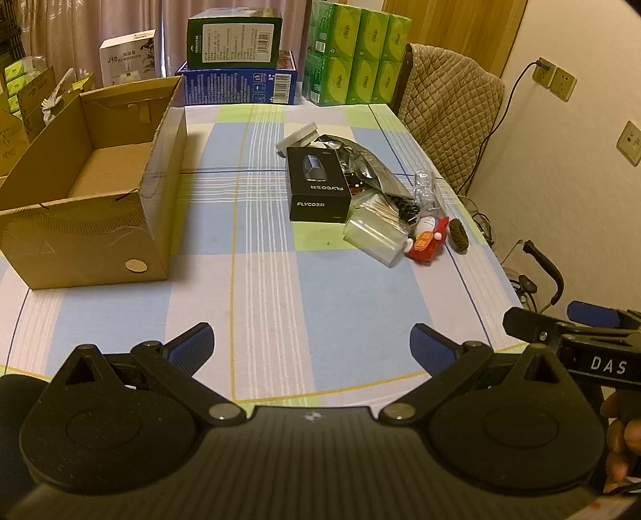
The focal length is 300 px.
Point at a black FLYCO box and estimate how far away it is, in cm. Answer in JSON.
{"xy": [319, 195], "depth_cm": 37.6}
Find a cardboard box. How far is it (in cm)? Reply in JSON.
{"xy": [87, 201], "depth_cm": 20.1}
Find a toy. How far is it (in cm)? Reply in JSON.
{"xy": [430, 233], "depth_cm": 36.0}
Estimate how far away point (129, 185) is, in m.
0.401
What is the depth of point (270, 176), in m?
0.461
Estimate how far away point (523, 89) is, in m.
0.702
